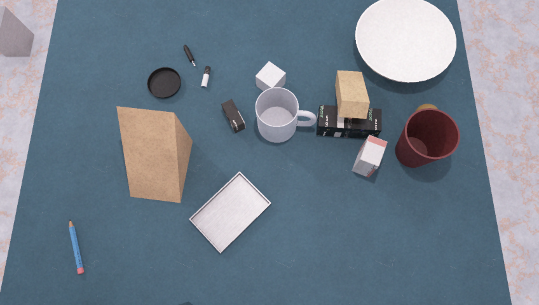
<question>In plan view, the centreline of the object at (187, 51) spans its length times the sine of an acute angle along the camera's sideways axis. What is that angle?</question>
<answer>22°</answer>
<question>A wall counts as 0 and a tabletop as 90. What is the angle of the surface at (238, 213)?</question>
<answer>90°</answer>
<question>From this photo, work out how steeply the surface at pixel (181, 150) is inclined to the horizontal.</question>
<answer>90°</answer>
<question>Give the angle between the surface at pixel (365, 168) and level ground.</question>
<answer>90°</answer>
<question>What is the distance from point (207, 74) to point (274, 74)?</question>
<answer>5.3 inches</answer>
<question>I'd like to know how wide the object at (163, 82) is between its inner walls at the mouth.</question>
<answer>2.5 inches</answer>
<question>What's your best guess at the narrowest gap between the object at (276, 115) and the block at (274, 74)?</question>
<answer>0.8 inches</answer>
